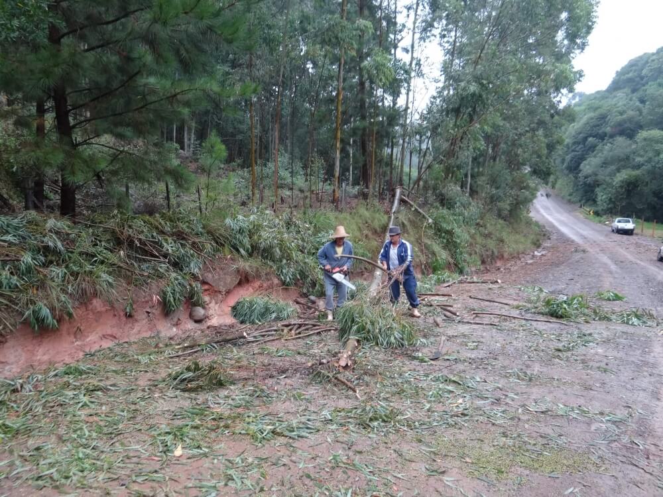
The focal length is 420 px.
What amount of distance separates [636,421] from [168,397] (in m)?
4.07

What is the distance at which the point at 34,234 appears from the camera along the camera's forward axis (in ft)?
18.2

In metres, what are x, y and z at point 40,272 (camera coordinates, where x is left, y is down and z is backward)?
(3.64, 0.30, -5.30)

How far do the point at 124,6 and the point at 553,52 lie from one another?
1972 cm

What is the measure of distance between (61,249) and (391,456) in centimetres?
502

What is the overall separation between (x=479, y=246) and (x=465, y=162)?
3717 millimetres

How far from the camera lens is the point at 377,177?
17.7m

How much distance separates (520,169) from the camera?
26.1 meters

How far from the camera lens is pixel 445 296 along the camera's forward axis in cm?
869

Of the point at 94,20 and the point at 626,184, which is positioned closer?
the point at 94,20

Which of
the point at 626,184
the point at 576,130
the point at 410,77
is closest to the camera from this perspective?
the point at 410,77

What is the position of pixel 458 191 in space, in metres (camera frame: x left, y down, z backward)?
(-5.39, -2.41, -17.97)

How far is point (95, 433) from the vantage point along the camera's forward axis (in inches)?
130

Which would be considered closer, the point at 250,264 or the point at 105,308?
the point at 105,308

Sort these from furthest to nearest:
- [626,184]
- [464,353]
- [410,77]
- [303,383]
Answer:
[626,184], [410,77], [464,353], [303,383]

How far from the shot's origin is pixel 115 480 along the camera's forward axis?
275 centimetres

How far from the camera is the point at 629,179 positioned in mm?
36875

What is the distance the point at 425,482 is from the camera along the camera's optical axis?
2.78 metres

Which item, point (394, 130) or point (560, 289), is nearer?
point (560, 289)

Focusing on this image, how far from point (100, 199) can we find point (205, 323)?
118 inches

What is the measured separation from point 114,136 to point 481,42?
46.6 feet

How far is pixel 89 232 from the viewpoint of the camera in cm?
608

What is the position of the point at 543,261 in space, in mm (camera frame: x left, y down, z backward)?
(-9492, 578, -18906)
